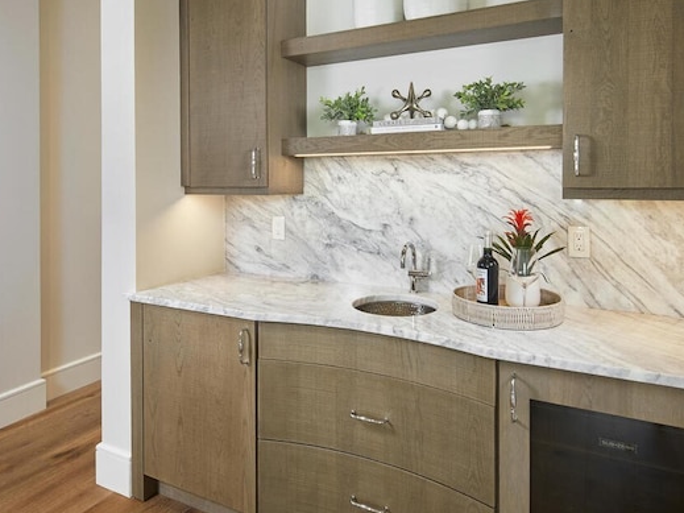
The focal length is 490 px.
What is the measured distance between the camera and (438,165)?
85.1 inches

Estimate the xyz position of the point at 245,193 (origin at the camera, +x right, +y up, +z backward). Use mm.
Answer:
(-443, 293, -2262)

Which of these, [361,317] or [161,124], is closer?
[361,317]

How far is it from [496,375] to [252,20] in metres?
1.77

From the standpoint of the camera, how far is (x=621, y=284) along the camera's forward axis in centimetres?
186

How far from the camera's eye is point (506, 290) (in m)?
1.75

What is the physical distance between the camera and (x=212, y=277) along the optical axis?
2.58 metres

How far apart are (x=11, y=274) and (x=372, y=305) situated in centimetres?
223

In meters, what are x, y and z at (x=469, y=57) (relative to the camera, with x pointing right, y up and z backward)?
(0.55, 0.85, -2.06)

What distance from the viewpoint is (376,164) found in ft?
7.57

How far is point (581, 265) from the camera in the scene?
192 centimetres

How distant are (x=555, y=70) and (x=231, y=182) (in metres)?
1.46

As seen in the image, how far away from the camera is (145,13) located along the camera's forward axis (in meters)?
2.16

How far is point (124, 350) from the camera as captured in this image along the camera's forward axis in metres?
2.27

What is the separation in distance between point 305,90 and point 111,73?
0.88 m

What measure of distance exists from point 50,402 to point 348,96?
2762 millimetres

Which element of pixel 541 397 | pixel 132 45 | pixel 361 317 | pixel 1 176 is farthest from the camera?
pixel 1 176

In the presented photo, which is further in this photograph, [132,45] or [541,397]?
[132,45]

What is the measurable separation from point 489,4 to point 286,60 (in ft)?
3.04

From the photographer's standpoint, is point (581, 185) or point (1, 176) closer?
point (581, 185)

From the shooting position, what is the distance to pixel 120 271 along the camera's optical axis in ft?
7.37

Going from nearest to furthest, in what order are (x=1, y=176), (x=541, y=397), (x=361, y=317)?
(x=541, y=397)
(x=361, y=317)
(x=1, y=176)

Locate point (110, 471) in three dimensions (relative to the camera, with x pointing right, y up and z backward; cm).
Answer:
(-107, -99, -233)
